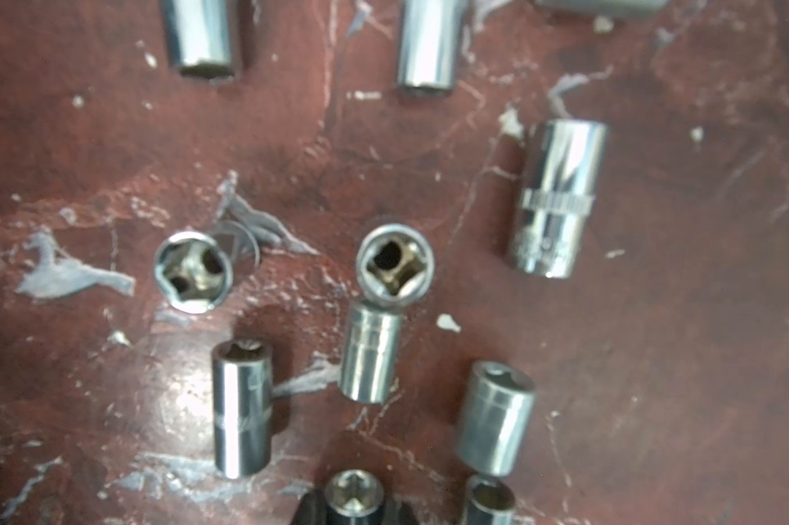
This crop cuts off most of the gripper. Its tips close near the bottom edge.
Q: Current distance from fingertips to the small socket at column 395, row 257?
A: 6.7cm
